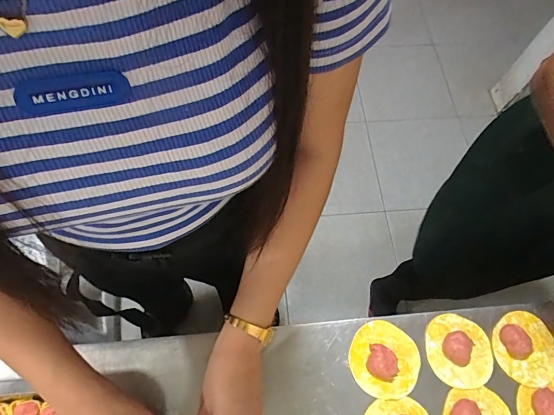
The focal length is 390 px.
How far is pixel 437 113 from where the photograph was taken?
155.4 centimetres

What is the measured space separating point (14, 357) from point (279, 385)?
268mm

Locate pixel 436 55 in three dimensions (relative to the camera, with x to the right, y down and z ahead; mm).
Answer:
(697, -665, 1715)

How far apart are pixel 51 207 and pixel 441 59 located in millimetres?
1819

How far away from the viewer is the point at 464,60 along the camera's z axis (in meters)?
1.674

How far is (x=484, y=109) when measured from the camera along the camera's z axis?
1.683 m

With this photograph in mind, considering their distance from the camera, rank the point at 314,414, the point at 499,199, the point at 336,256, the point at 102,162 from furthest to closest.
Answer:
the point at 336,256
the point at 499,199
the point at 314,414
the point at 102,162

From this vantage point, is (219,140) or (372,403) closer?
(219,140)

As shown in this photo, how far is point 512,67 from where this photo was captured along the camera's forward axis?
1.560 meters

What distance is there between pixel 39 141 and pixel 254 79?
10.8 cm

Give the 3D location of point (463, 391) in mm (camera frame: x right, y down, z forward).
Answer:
(218, 215, 460)

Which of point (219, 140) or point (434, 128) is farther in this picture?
point (434, 128)

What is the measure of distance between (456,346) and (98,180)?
443mm

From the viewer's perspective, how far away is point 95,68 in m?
0.176

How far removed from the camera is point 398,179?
1449 millimetres

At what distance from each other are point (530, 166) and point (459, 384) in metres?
0.359

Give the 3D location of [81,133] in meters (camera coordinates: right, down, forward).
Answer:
(-0.094, -0.036, 0.190)

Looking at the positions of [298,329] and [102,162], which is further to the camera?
[298,329]

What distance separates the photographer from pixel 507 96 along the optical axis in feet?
5.115

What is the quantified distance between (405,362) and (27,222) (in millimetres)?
428

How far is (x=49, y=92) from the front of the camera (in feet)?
0.575

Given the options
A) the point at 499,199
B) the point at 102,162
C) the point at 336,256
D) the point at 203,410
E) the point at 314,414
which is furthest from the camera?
the point at 336,256

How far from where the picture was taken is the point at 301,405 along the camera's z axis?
1.469ft
